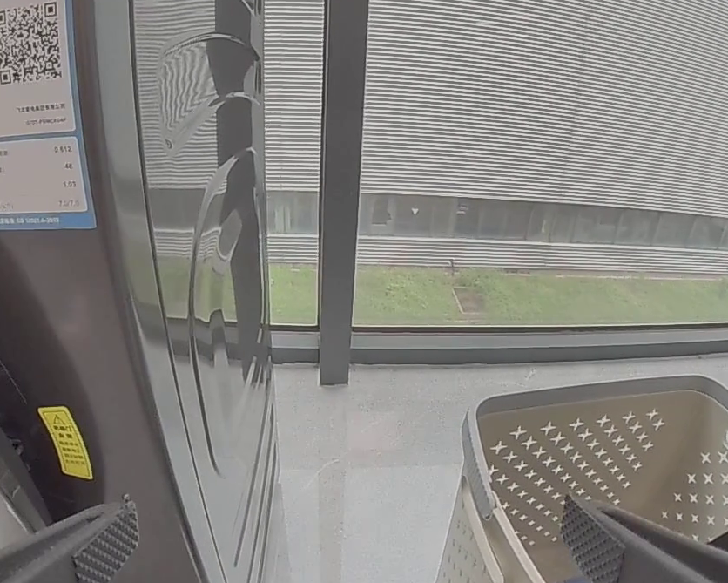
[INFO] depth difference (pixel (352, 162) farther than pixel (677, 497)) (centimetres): 24.2
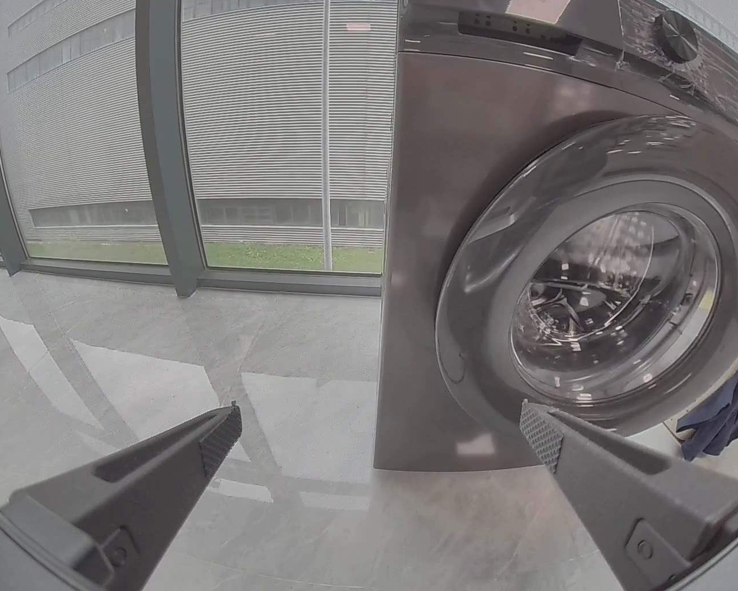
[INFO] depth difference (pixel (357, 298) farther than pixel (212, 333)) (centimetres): 21.2
